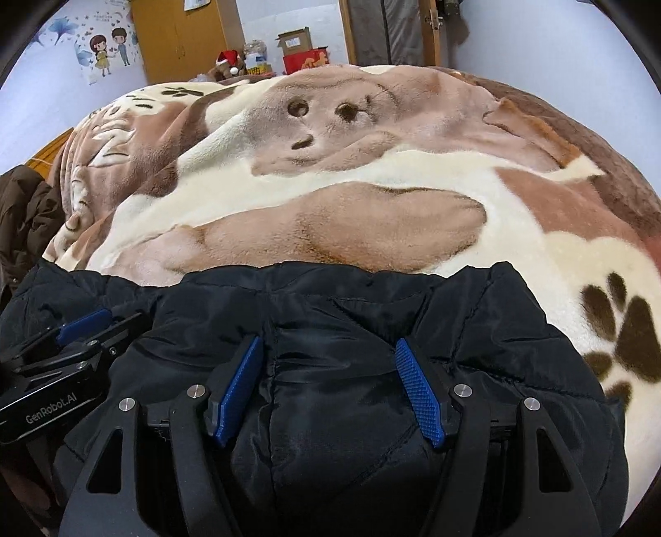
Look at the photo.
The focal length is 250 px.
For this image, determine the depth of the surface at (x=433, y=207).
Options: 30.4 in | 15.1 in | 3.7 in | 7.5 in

7.5 in

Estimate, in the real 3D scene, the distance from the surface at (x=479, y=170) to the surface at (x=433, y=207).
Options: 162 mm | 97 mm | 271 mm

97 mm

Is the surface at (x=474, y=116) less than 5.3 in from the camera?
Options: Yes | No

No

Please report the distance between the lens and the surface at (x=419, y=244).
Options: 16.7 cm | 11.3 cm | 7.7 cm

16.7 cm

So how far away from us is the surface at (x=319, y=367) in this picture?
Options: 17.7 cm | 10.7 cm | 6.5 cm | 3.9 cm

10.7 cm

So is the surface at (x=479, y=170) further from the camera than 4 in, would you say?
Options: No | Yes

Yes

